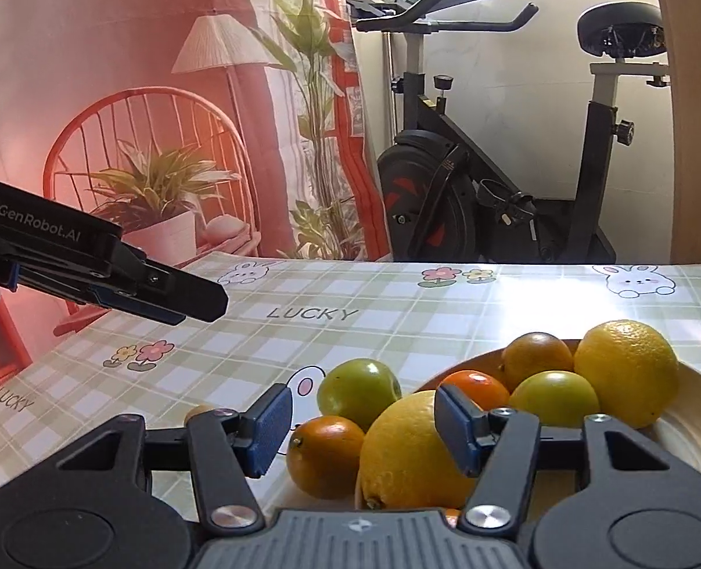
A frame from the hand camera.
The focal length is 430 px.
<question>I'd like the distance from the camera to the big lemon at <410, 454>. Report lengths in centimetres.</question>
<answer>Around 16.0 cm.</answer>
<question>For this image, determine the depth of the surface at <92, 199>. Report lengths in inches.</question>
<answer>Around 24.4 in.</answer>
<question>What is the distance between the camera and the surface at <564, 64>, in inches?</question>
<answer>Around 39.0 in.</answer>
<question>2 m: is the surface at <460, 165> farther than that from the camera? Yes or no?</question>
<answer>No.</answer>
